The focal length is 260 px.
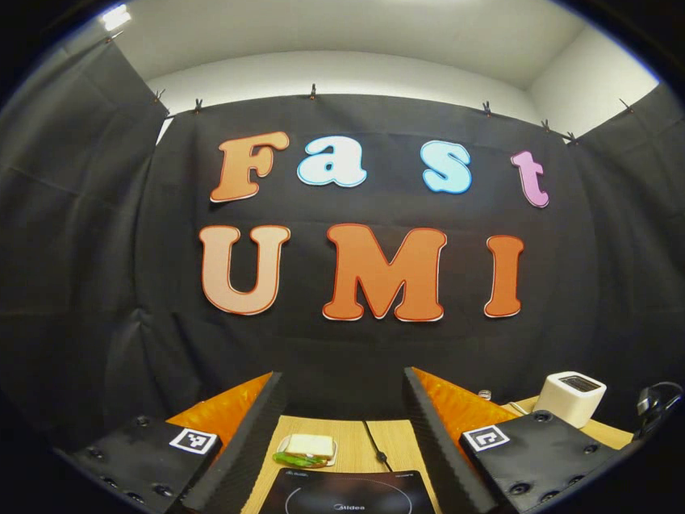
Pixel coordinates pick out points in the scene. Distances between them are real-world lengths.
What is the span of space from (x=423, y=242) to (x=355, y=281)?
24.2 cm

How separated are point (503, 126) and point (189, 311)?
61.59 inches

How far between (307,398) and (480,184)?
101.3 cm

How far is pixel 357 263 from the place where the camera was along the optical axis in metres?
0.742

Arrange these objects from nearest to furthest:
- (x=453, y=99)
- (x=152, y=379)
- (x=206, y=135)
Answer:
(x=152, y=379) < (x=206, y=135) < (x=453, y=99)

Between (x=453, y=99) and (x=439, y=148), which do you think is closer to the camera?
(x=439, y=148)

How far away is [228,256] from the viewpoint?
76.0cm

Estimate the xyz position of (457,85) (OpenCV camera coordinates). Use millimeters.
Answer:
(796, -1328, 1260)

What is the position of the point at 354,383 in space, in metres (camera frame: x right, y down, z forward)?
(0.040, 0.453, 0.723)

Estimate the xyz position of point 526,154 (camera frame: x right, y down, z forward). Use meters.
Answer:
(0.802, -0.502, 0.822)

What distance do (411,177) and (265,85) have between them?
53.63 inches

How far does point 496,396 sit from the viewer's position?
0.644 meters

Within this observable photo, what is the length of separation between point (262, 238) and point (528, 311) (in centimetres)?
93.1

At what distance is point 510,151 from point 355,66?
1.228 meters

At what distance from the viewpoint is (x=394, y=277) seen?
28.91 inches

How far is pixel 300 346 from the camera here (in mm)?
735

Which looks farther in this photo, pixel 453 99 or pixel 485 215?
pixel 453 99

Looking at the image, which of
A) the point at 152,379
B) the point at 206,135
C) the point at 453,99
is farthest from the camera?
the point at 453,99

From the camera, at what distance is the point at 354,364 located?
727mm

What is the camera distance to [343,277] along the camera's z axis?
73.9 centimetres

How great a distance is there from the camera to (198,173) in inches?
32.58

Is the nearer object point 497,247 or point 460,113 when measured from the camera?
point 497,247

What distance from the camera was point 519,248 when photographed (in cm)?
72.5
